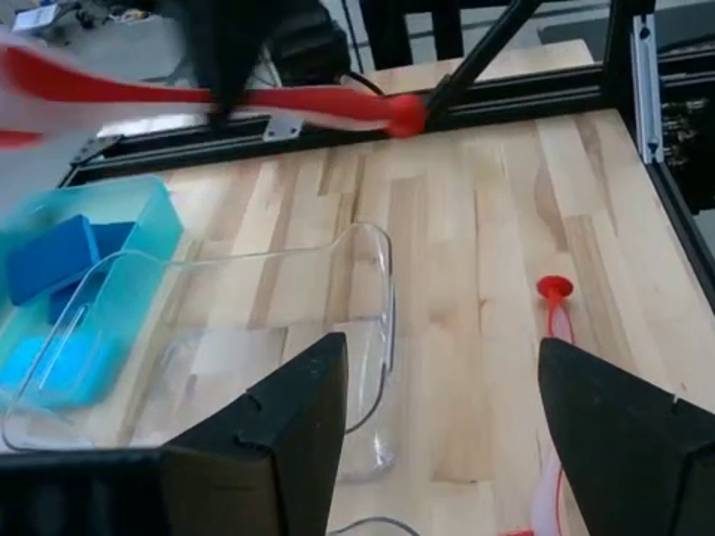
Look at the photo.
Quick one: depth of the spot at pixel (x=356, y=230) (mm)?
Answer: Estimated at 526 mm.
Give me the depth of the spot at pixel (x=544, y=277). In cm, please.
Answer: The depth is 40.8 cm.
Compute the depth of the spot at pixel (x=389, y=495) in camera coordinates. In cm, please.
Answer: It's 34.2 cm away.
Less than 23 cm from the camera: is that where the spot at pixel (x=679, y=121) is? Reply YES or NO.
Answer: NO.
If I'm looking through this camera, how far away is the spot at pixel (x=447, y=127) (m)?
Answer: 0.602 m from the camera.
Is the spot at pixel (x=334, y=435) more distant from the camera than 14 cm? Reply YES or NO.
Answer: NO.
